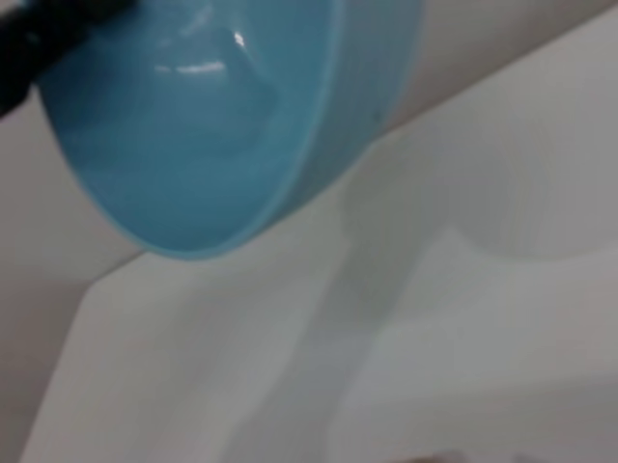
Question: How far is pixel column 17, row 370 located from pixel column 118, row 84? I need it in inches.
Answer: 30.4

Question: How far is pixel column 20, row 328 located from pixel column 545, row 85? I need it in inches.
Answer: 26.8

Question: How far is pixel column 130, row 374 located from pixel column 410, row 400? I need it in inches.
Answer: 13.1

Question: Give me the difference in range between pixel column 20, row 328 and pixel column 410, row 400, the first being farther. I need it in inches.
Answer: 17.3

Question: pixel column 118, row 84 or pixel column 545, row 85 nearer to camera
Answer: pixel column 118, row 84

Question: Give the depth of pixel column 17, row 370 relative to the camera. I need it in inches.
Answer: 34.4

Question: What's the depth of pixel column 250, row 289 in this frame? I need it in inches.
Answer: 18.4

Question: Estimate the camera's range to pixel column 130, row 374. I need it in inches.
Answer: 21.7

